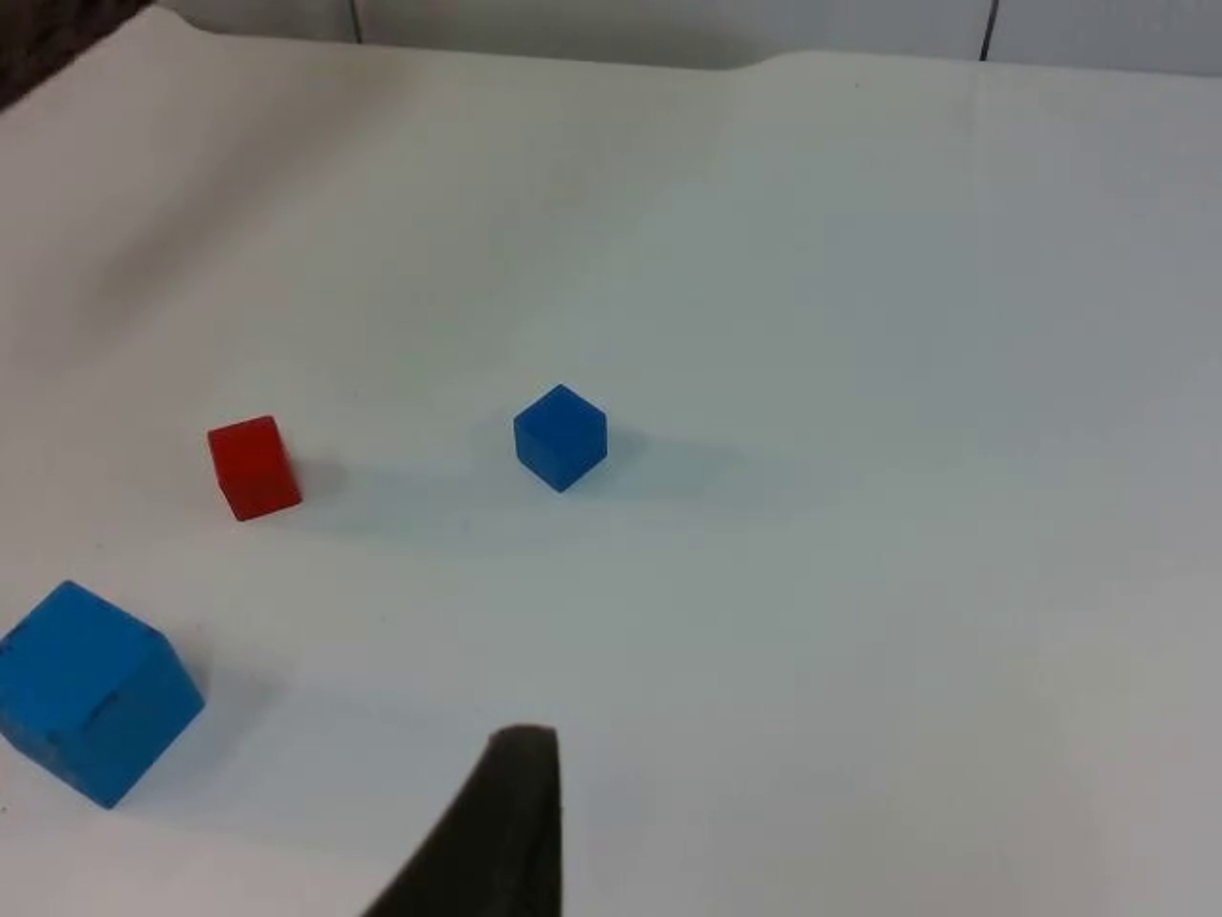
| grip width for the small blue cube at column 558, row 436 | 4 centimeters |
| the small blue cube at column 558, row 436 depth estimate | 49 centimeters |
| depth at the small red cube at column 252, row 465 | 48 centimeters |
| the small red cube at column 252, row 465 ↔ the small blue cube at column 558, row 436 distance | 13 centimeters |
